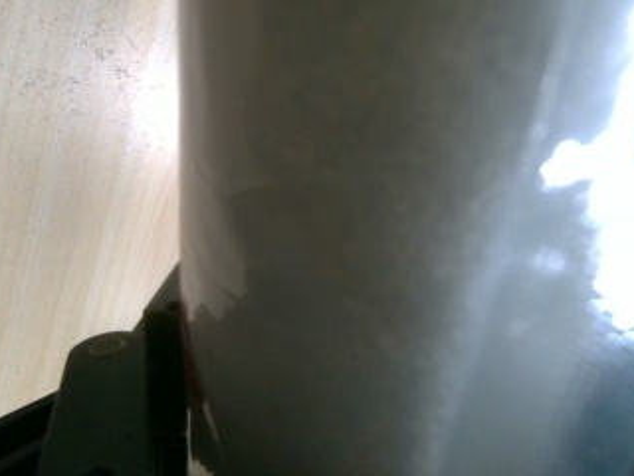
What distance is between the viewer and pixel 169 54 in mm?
241

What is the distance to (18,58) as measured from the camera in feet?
0.491

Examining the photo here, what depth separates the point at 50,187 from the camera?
0.613 feet

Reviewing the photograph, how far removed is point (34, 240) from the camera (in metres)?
0.189

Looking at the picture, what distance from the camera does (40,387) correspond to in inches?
9.14

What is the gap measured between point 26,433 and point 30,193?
145mm

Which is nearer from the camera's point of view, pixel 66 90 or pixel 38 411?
pixel 38 411

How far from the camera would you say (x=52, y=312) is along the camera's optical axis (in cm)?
21.9

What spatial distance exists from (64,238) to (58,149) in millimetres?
48

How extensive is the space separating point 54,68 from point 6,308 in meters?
0.106

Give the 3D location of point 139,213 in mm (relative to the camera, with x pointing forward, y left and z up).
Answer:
(269, 113, 16)

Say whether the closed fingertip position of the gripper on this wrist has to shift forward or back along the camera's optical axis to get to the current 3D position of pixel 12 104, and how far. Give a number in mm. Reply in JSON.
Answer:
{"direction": "forward", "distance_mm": 41}

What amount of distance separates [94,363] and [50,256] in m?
0.166

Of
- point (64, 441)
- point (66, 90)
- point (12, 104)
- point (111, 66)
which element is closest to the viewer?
point (64, 441)

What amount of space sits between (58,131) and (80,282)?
0.091m

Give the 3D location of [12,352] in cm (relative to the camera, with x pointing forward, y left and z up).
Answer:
(20.0, 14.6, -5.5)

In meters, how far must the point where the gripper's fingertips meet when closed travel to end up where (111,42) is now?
0.158

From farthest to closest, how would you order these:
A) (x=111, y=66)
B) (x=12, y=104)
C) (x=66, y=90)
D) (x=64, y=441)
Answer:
(x=111, y=66)
(x=66, y=90)
(x=12, y=104)
(x=64, y=441)

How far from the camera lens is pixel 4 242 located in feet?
0.566

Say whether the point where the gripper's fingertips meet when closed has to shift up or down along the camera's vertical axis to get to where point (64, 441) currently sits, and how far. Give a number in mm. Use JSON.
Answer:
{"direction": "down", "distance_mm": 19}

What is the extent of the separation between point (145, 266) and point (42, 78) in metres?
0.164

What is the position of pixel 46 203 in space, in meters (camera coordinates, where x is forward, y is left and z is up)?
(0.188, 0.121, 0.016)

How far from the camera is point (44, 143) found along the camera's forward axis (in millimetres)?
174

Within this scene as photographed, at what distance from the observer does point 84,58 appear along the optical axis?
18.0 centimetres

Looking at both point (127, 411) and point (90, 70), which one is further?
point (90, 70)

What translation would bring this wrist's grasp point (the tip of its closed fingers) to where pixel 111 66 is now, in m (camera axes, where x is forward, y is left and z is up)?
(0.085, 0.101, 0.087)

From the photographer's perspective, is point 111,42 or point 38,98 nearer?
point 38,98
